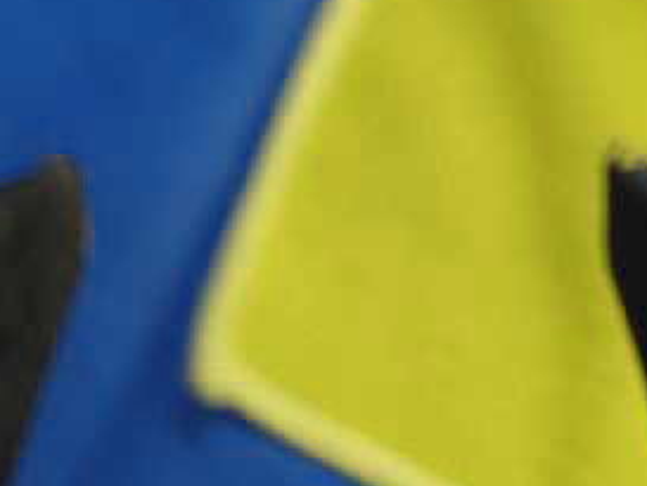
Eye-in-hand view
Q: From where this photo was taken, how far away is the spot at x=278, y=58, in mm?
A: 276 millimeters
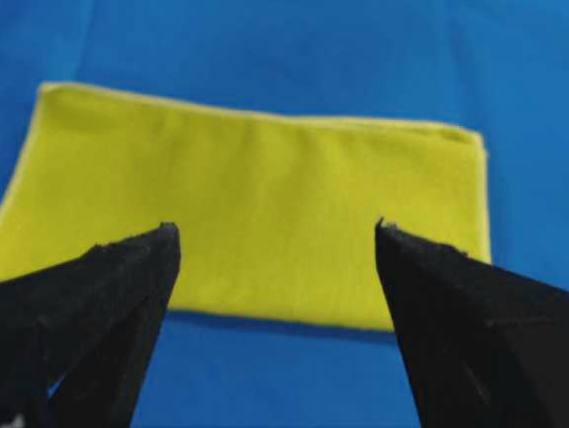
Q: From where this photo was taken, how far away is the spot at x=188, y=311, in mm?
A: 346 millimeters
